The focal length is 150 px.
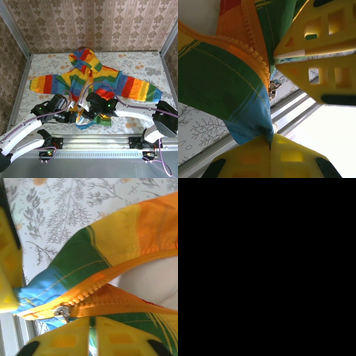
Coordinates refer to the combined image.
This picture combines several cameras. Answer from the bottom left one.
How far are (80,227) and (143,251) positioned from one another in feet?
0.382

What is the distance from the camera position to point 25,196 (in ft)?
0.912

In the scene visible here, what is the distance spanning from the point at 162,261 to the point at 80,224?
0.435 feet

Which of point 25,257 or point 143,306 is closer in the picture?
point 143,306

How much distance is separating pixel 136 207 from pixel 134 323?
111 millimetres

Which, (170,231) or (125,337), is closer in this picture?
(125,337)

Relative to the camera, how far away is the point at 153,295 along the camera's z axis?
179mm

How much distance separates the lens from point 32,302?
91 mm

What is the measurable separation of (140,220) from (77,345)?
132 mm

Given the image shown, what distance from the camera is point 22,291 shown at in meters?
0.088

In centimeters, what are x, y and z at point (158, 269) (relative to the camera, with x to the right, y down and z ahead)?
(8.6, 0.3, 18.2)

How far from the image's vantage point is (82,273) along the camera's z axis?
9.2 centimetres

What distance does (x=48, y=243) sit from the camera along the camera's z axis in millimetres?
239

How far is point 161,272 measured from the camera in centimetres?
18.1

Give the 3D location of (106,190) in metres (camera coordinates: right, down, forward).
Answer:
(0.029, -0.127, 0.245)

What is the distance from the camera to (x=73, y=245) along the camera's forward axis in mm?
111

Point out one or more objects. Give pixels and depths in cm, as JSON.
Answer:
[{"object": "orange zipper", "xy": [93, 290], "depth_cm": 9.2}, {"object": "small metal slider", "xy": [60, 311], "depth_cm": 9.1}]

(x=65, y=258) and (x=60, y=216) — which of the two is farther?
(x=60, y=216)
